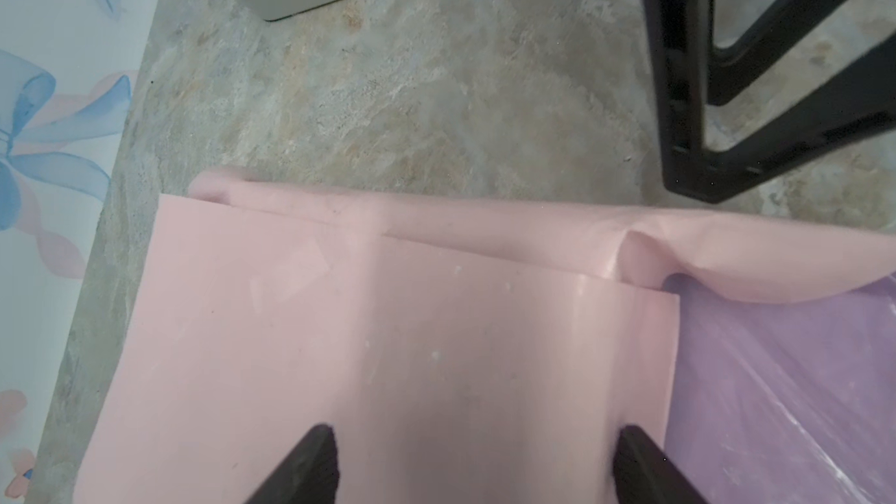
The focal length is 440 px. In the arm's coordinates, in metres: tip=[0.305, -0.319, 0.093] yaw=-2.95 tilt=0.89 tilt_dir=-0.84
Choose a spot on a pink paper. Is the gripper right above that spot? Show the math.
Pink paper: at (474, 367)
Where the gripper would land: (476, 449)
Error right in the image: about 0.001 m
Error up in the image: about 0.016 m
Image right, in the arm's axes = (cos(yaw), sin(yaw)) = (cos(-2.95), sin(-2.95)) = (-0.982, -0.190)
Image up, in the arm's axes = (-sin(yaw), cos(yaw)) = (0.190, -0.982)
Move = error right * image right + error up * image up = 0.001 * (-0.982, -0.190) + 0.016 * (0.190, -0.982) = (0.002, -0.016) m
Target = tip + move = (0.305, -0.319) + (0.002, -0.016) = (0.307, -0.335) m
Length of the move = sqrt(0.002^2 + (-0.016)^2) = 0.016 m
Lined up (within 0.02 m)? 0.016 < 0.02, so yes
